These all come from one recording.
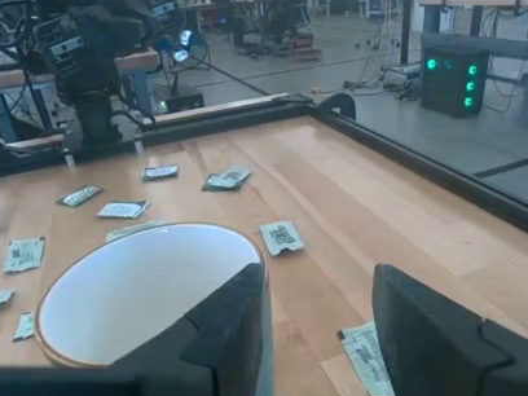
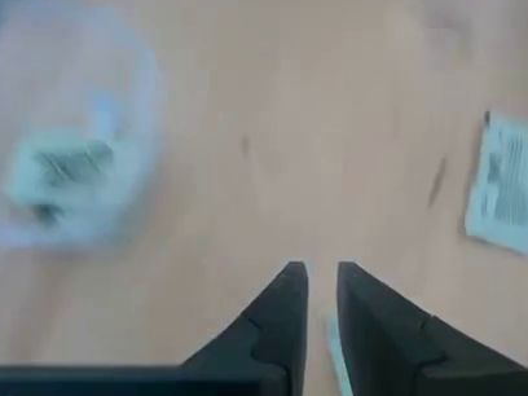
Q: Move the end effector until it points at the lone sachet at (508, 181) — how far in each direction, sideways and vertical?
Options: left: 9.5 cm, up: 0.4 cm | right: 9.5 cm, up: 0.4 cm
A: right: 9.5 cm, up: 0.4 cm
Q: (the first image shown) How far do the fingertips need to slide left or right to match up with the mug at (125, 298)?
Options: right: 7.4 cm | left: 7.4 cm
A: left: 7.4 cm
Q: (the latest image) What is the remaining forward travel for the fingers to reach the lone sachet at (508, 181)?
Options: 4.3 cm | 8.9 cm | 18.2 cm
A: 8.9 cm
